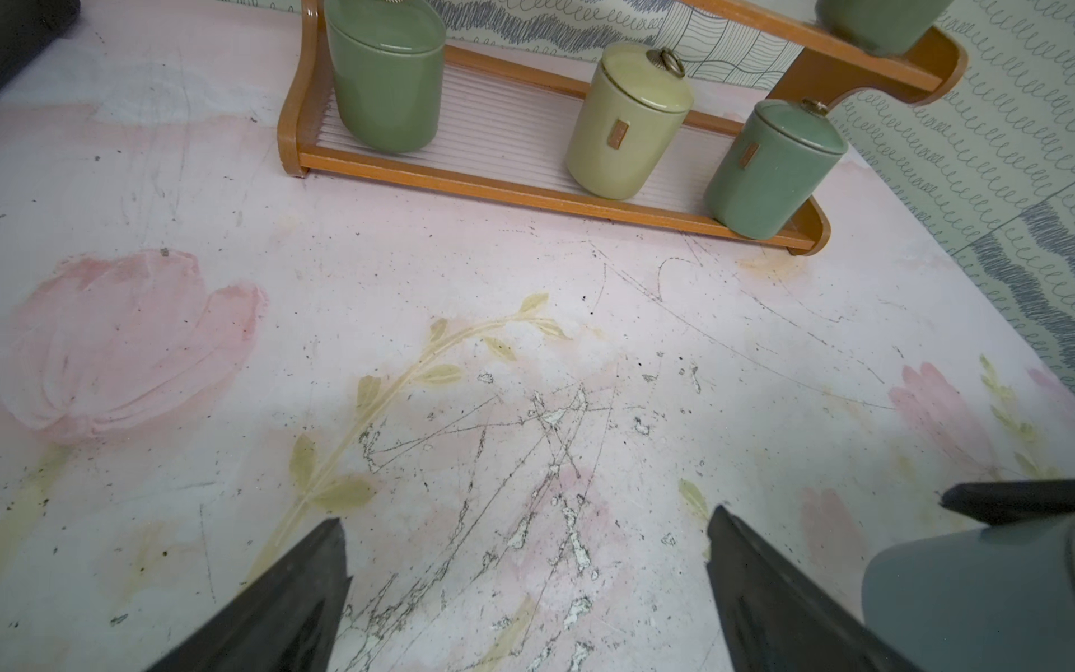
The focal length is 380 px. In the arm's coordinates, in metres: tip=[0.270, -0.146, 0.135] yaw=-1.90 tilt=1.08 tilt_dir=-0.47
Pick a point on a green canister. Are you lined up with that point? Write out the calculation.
Green canister: at (785, 150)
Where the gripper would land if lowered straight down: (467, 569)
Offset right in the image ≈ 0.212 m
Offset up in the image ≈ 0.263 m
Image right, in the arm's axes = (cos(yaw), sin(yaw)) = (cos(-1.90), sin(-1.90)) = (-0.323, -0.946)
Image up, in the arm's axes = (-sin(yaw), cos(yaw)) = (0.946, -0.323)
Move = offset right × image right + offset up × image up = 0.212 × (-0.323, -0.946) + 0.263 × (0.946, -0.323) = (0.180, -0.286) m
Target = tip + move = (0.270, -0.146) + (0.180, -0.286) = (0.450, -0.432) m
Distance to move = √(0.180² + (-0.286)²) = 0.338 m
Lined up (within 0.02 m)? 0.338 ≥ 0.02, so no
